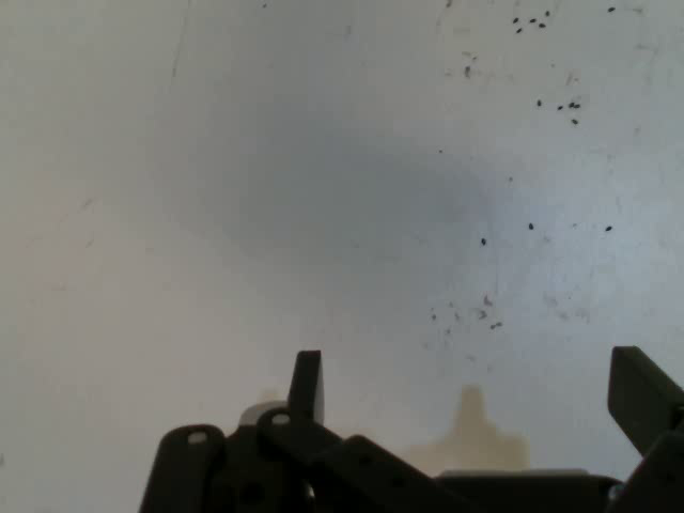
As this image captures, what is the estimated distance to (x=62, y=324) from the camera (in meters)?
0.33

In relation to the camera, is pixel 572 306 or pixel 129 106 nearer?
pixel 572 306

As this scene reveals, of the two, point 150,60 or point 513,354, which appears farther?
point 150,60

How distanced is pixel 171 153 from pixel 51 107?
0.07 meters

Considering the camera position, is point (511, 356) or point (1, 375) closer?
point (511, 356)

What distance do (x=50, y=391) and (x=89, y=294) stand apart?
5.2cm

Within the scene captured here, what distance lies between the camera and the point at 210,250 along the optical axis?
325mm

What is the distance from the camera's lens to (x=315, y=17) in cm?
33.1

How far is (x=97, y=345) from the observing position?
327 millimetres

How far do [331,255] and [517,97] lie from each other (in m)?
0.12

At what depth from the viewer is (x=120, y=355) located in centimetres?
32.5

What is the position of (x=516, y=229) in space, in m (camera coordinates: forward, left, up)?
(0.308, -0.083, 0.013)

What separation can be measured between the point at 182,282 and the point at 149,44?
127 mm

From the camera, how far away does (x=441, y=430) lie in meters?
0.30

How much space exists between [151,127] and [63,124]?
4.7 centimetres

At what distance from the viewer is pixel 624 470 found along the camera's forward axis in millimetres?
290

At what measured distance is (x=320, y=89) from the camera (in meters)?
0.33

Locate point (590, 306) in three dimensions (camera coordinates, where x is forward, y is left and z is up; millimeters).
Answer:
(300, -114, -23)

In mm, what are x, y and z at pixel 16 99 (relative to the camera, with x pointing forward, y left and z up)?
(345, 172, 83)

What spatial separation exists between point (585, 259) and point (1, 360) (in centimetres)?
29.2

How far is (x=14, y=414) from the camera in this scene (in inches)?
12.92
